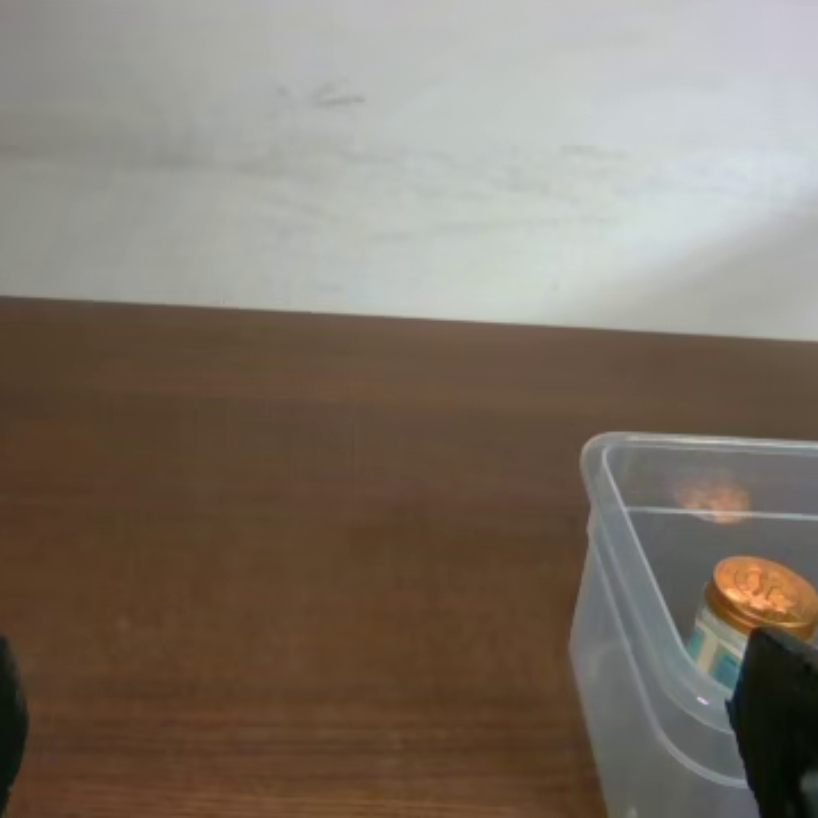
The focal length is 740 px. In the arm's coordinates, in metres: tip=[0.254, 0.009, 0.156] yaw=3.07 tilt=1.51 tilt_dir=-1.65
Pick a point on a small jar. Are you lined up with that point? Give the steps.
Small jar: pixel (760, 594)
Spot straight below the gripper: below the picture
Offset right in the picture ≈ 0.154 m
Offset up in the picture ≈ 0.146 m
Picture right, in the arm's axes = (cos(yaw), sin(yaw)) = (cos(3.07), sin(3.07)) = (-0.997, 0.072)
Picture up, in the arm's axes = (-sin(yaw), cos(yaw)) = (-0.072, -0.997)
Move = offset right * picture right + offset up * picture up = 0.154 * (-0.997, 0.072) + 0.146 * (-0.072, -0.997) = (-0.164, -0.134) m
Goal = tip + move = (0.254, 0.009) + (-0.164, -0.134) = (0.090, -0.125) m
Length of the move = sqrt((-0.164)^2 + (-0.134)^2) = 0.212 m
Lined up (within 0.02 m)? 0.212 >= 0.02, so no
